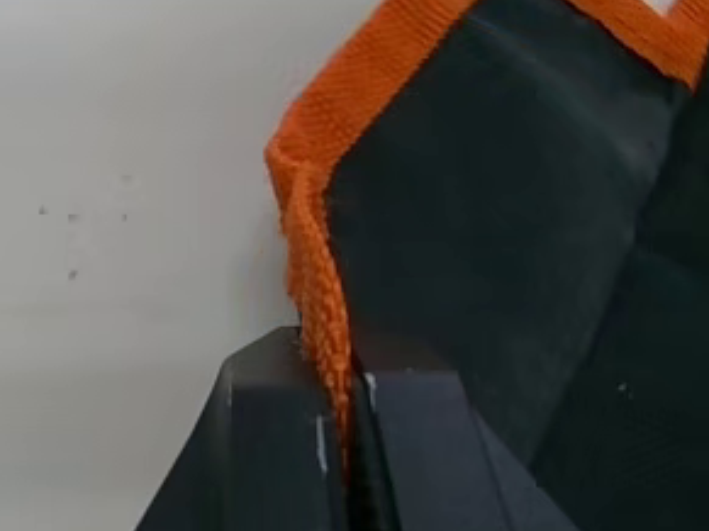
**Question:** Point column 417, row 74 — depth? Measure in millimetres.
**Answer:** Approximately 150 millimetres

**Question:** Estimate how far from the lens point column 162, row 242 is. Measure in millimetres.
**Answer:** Approximately 148 millimetres

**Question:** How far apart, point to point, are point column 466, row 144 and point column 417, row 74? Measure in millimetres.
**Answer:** Approximately 13 millimetres

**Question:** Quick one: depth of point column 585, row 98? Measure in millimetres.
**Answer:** Approximately 161 millimetres

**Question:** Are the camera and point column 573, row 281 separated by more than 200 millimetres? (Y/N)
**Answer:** N

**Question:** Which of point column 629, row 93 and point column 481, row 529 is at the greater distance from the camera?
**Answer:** Point column 629, row 93

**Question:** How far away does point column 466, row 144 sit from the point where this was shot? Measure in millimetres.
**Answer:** Approximately 148 millimetres

